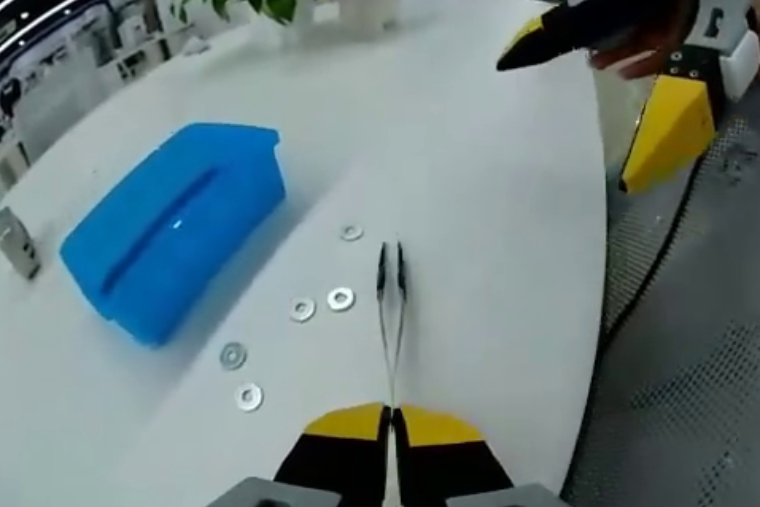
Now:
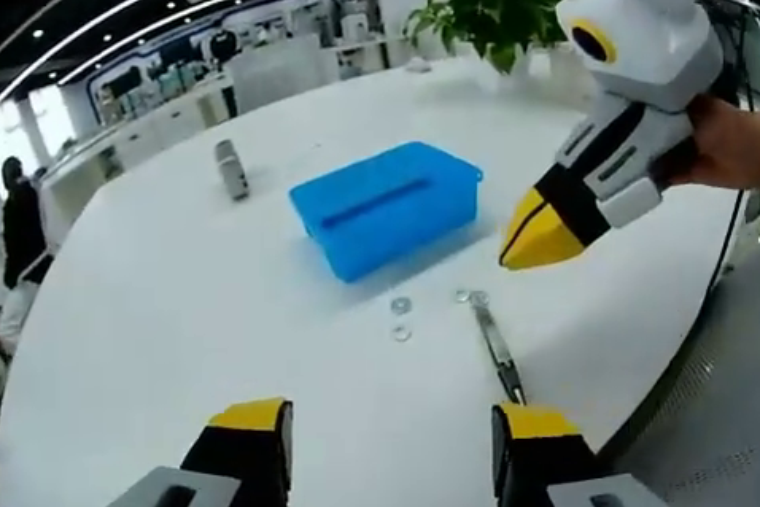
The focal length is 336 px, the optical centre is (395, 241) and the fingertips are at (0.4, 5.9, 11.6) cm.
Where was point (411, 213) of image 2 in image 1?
[207, 218]
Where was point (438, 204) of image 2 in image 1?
[237, 191]
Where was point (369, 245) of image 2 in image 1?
[169, 284]
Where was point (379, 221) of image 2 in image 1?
[171, 246]
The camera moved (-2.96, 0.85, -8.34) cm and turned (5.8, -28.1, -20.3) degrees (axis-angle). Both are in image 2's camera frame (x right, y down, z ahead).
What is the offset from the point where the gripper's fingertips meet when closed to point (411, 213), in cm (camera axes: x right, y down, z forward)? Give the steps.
Match in image 1: (207, 218)
Lens distortion: too large to triangulate
Depth by eye ~ 29.1 cm
Right of the camera = (x - centre x) * depth / focal length = (411 - 395) * 29.1 / 336 = 1.4 cm
Down from the camera = (y - centre y) * depth / focal length = (213 - 241) * 29.1 / 336 = -2.4 cm
Offset = (right, down, depth) - fingertips = (1.4, -2.4, 29.1) - (0.4, 5.9, 11.6) = (1.0, -8.3, 17.5) cm
Between the fingers? no
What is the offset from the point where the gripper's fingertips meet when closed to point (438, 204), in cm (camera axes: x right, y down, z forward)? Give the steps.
Match in image 1: (237, 191)
Lens distortion: too large to triangulate
Depth by eye ~ 30.4 cm
Right of the camera = (x - centre x) * depth / focal length = (438 - 395) * 30.4 / 336 = 3.9 cm
Down from the camera = (y - centre y) * depth / focal length = (204 - 241) * 30.4 / 336 = -3.3 cm
Offset = (right, down, depth) - fingertips = (3.9, -3.3, 30.4) - (0.4, 5.9, 11.6) = (3.5, -9.2, 18.8) cm
Between the fingers? no
